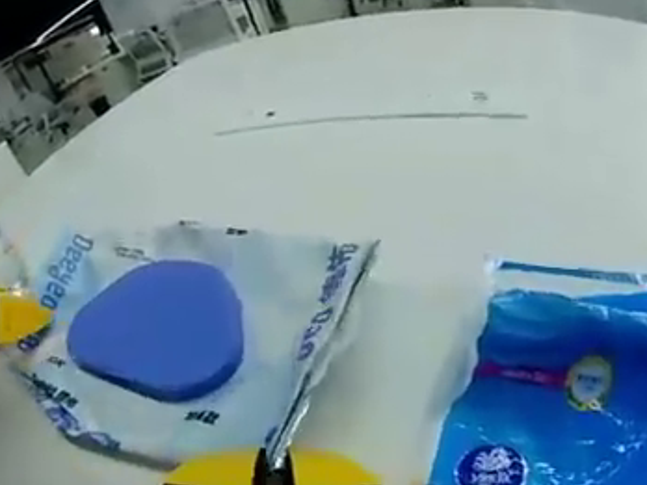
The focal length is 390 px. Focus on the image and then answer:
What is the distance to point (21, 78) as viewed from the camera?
12.162ft

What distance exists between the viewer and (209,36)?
239.8 centimetres

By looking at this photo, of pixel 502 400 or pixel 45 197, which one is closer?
pixel 502 400

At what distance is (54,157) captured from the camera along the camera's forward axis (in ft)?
1.933

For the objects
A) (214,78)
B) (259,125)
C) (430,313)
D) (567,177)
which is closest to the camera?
(430,313)

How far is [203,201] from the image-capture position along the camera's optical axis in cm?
27.3

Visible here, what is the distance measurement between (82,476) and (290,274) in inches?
5.19

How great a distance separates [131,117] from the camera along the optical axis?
58.2 centimetres

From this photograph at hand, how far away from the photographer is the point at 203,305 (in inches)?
6.65

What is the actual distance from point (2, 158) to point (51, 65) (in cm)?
367.5

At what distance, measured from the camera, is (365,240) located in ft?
0.651

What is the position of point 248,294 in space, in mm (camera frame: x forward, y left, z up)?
(172, 34, -23)

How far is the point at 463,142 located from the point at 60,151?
69.6 cm

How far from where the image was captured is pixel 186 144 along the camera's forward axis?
1.254 feet

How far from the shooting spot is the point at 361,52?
0.500 metres

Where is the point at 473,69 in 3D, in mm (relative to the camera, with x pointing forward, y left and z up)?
(365, -162, 183)

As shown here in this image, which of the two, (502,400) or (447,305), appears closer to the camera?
(502,400)

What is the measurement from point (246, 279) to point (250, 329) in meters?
0.028

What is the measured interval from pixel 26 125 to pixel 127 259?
17.016 feet

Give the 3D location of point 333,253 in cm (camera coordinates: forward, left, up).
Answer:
(17.3, -0.5, -0.5)

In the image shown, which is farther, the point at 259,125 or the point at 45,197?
the point at 45,197

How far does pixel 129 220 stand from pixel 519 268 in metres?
0.273

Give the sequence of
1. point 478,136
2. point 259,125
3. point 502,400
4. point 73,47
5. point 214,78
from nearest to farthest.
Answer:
point 502,400
point 478,136
point 259,125
point 214,78
point 73,47
